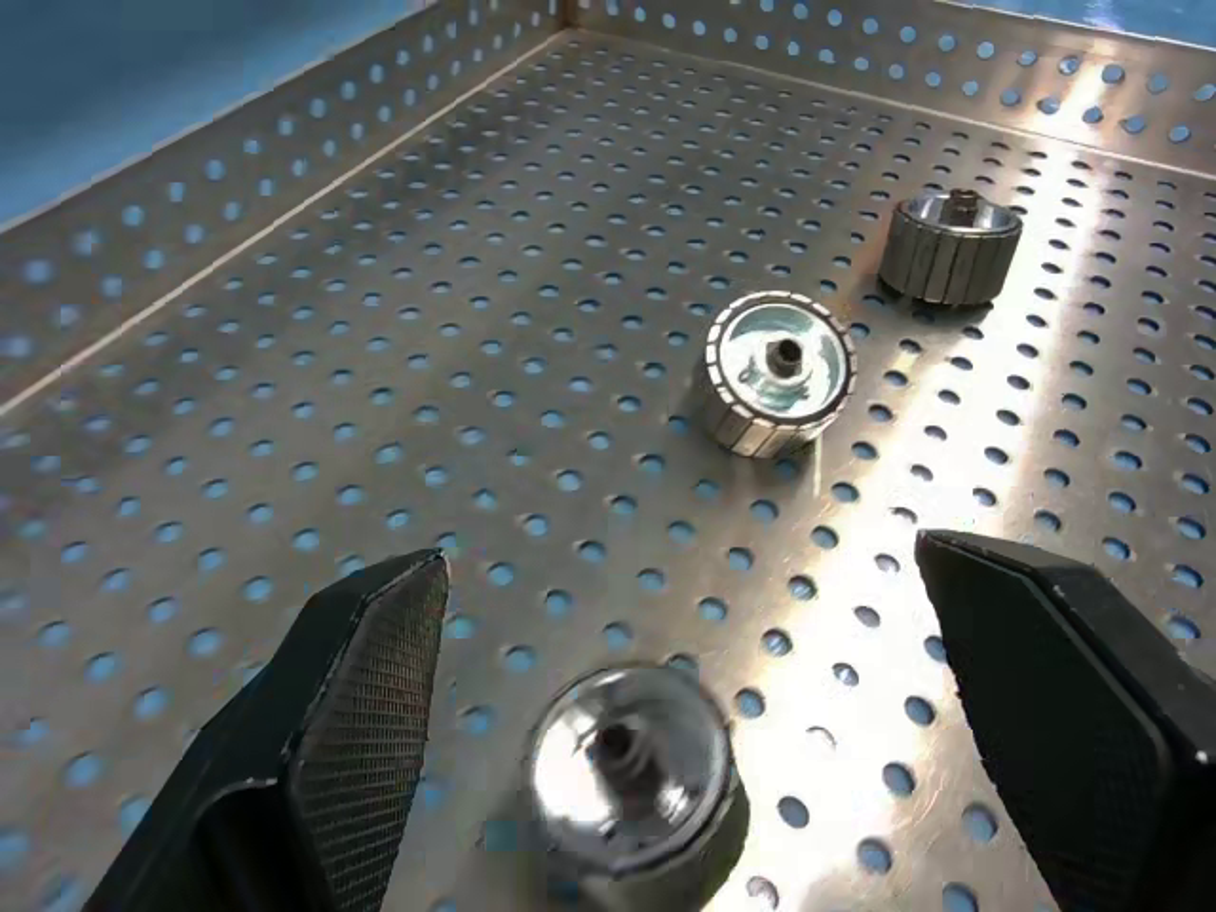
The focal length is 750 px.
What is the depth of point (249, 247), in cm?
26.8
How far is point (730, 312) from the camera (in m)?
0.214
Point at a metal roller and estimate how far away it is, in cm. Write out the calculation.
Position in the image: (952, 242)
Edges: (891, 227), (1008, 266)
Size in the image = sqrt((1008 - 891)**2 + (266 - 227)**2) = 123 px
Real size ~ 3.9 cm
Depth = focal length * real size / size in the image = 750 * 3.9 / 123 = 23.8 cm
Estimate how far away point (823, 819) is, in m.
0.156
